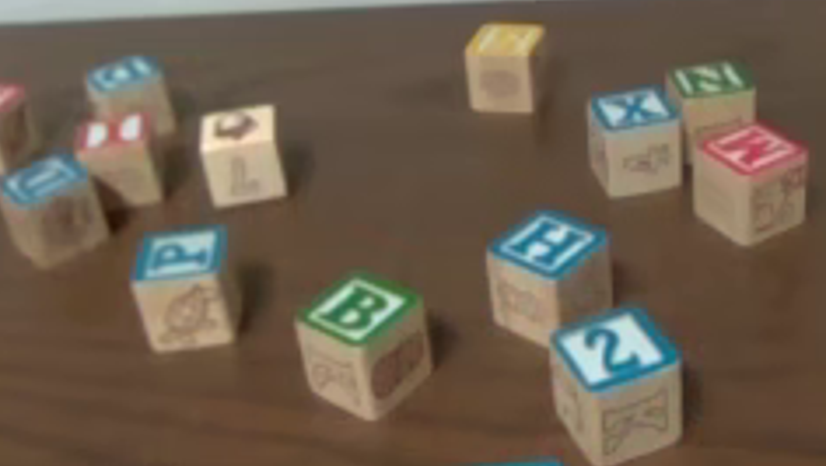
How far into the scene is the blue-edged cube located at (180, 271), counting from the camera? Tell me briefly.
Roughly 379 millimetres.

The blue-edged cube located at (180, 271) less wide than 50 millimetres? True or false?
true

